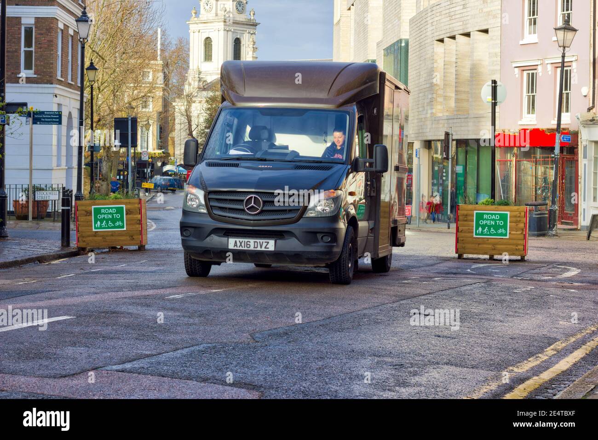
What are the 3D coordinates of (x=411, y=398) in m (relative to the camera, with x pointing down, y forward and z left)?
(1.18, 5.99, -0.74)

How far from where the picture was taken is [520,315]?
414 inches

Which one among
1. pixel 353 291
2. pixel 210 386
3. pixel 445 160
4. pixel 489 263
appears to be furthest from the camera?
pixel 445 160

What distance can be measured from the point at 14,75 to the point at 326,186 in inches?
1114

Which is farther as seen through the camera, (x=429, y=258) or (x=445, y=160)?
(x=445, y=160)

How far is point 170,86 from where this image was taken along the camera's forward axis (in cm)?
6156

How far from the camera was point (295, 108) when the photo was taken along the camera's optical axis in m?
12.7

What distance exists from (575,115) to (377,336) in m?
31.4

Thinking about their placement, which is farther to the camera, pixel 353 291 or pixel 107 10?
pixel 107 10

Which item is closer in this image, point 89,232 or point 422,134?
point 89,232

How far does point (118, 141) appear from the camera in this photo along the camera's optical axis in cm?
3198

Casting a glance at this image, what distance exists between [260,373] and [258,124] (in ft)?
21.5

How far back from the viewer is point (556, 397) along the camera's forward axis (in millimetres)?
6156

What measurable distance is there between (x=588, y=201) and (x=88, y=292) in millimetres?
28858

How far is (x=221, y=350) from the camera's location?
7.46 m

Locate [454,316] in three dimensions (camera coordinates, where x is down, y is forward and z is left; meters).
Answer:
(1.08, 10.12, -1.73)

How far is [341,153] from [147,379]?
6.78 meters

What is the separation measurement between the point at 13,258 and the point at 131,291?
6.32 m

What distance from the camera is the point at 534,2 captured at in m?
40.4

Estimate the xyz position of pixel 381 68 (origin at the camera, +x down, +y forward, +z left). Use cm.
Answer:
(-235, 1409, -128)

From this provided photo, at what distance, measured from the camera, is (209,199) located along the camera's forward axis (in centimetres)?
1189

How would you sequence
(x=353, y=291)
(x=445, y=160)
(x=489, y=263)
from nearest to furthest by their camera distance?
1. (x=353, y=291)
2. (x=489, y=263)
3. (x=445, y=160)

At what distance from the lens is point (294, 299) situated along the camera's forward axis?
1087 cm
